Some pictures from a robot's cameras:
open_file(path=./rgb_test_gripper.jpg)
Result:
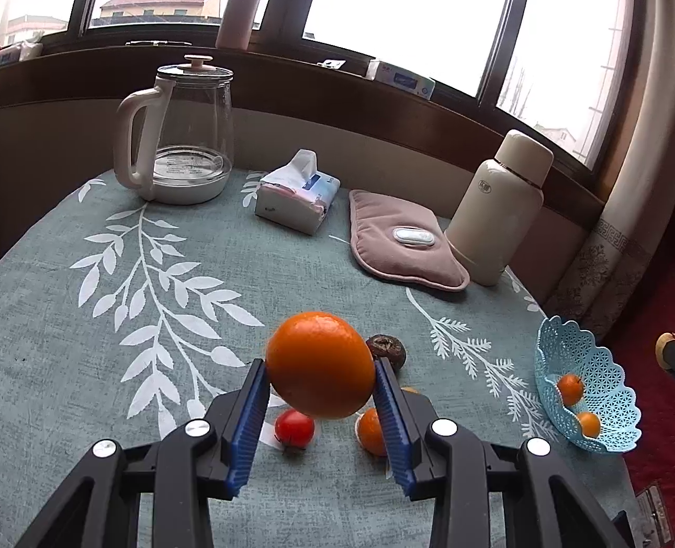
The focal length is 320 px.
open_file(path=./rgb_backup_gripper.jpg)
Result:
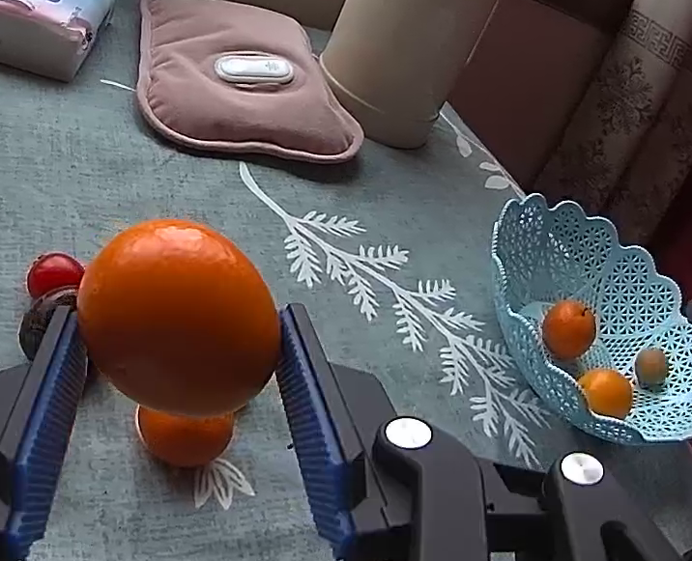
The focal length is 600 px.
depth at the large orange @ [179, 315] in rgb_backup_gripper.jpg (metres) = 0.098
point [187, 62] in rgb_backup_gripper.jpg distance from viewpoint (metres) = 0.413
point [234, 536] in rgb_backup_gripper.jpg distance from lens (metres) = 0.228
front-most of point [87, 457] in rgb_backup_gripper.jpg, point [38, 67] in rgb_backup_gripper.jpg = point [87, 457] in rgb_backup_gripper.jpg
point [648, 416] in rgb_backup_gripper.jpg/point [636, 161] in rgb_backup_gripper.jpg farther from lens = point [636, 161] in rgb_backup_gripper.jpg
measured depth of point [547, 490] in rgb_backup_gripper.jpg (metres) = 0.079
